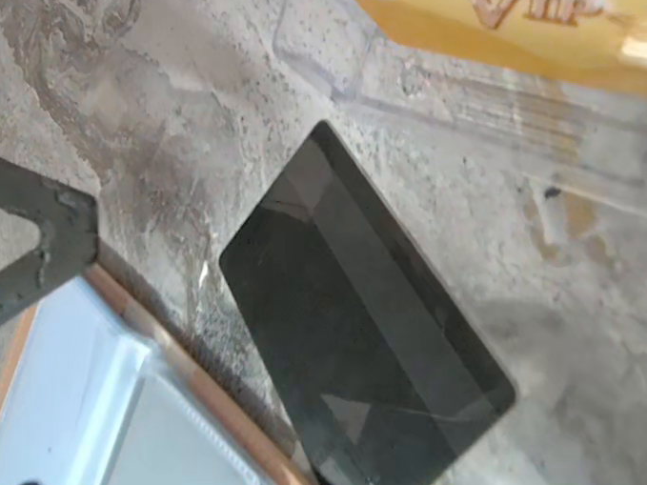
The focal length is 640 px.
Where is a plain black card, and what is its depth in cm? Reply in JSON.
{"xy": [392, 387], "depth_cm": 14.6}
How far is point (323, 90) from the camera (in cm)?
18.1
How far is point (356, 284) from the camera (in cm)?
15.9
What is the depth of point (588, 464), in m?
0.117
